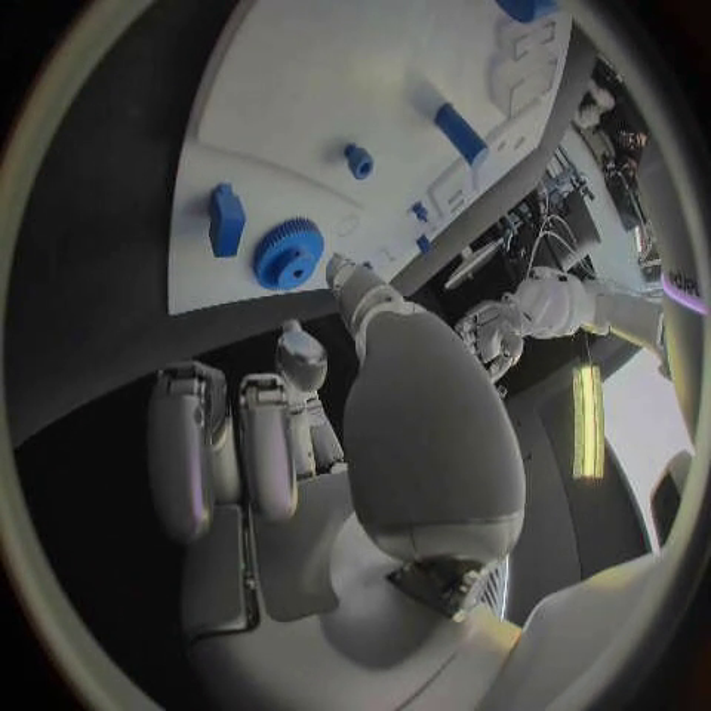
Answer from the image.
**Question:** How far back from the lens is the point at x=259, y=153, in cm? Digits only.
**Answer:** 7.0

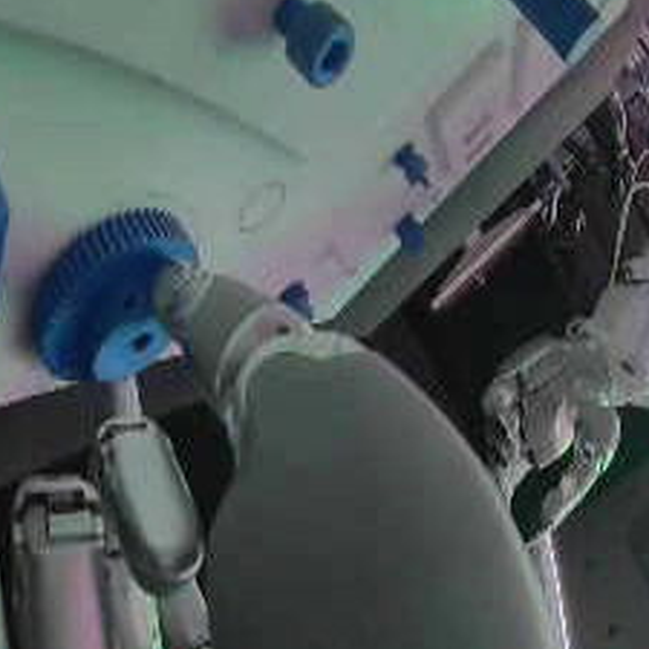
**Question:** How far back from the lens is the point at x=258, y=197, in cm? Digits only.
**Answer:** 15.1

